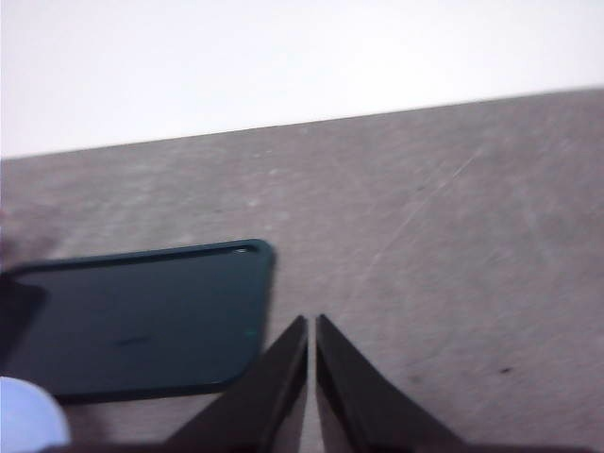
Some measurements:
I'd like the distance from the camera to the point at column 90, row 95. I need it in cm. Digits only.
70.4
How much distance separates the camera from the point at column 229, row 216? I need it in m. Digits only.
0.466
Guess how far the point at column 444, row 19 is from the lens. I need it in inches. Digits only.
25.2
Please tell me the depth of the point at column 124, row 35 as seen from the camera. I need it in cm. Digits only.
65.6
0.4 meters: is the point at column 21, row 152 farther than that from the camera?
yes
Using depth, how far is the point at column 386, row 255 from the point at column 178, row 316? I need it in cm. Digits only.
17.7
